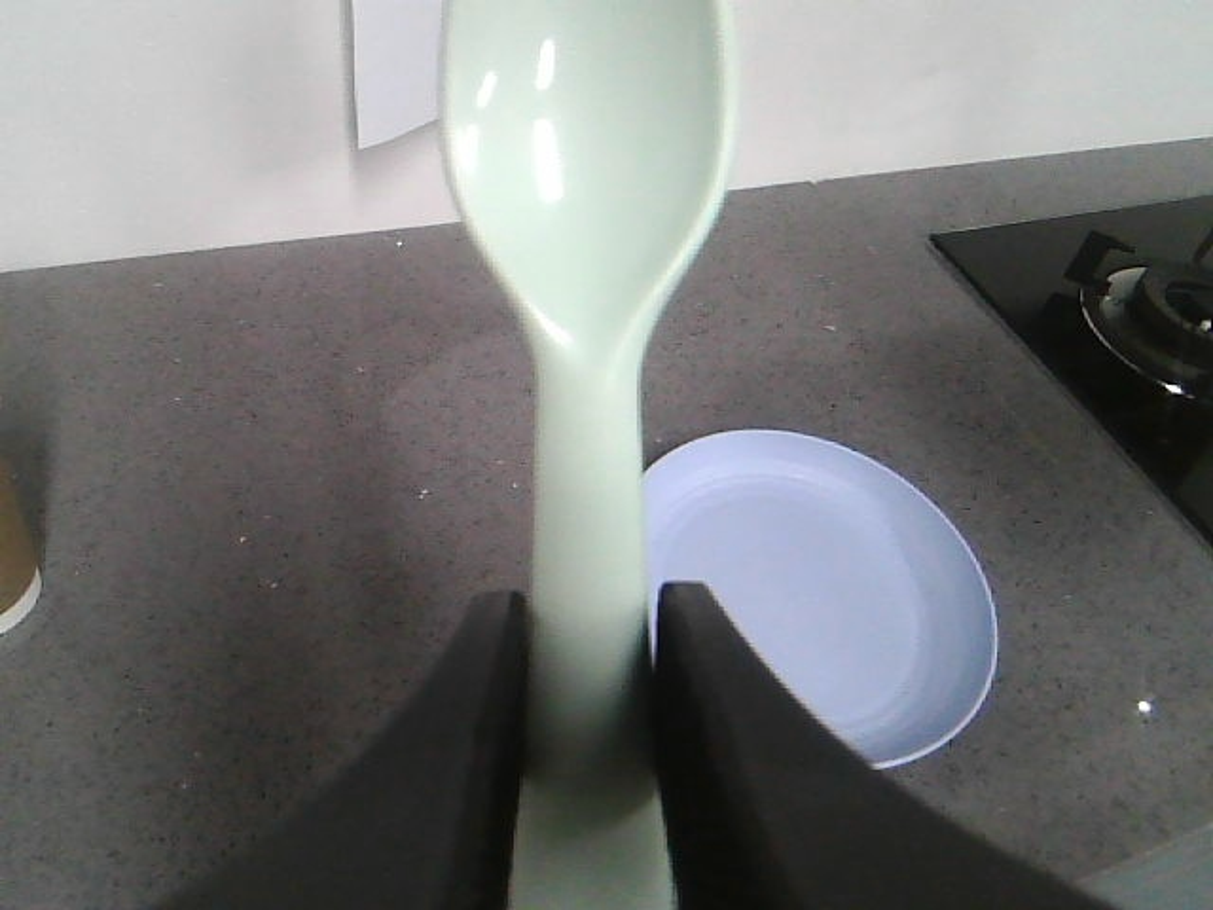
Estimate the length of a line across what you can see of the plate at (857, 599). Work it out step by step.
Actual size ≈ 21.9 cm
Edges: (661, 457), (986, 693)
Size in the image = √((986 − 661)² + (693 − 457)²) = 402 px
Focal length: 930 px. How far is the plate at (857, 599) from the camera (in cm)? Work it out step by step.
Depth = focal length × actual size / size in the image = 930 × 21.9 / 402 = 50.7 cm
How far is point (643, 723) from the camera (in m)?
0.084
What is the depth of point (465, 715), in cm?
8.5
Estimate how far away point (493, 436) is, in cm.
61.4
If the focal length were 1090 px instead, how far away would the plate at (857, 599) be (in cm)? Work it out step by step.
Depth = focal length × actual size / size in the image = 1090 × 21.9 / 402 = 59.4 cm
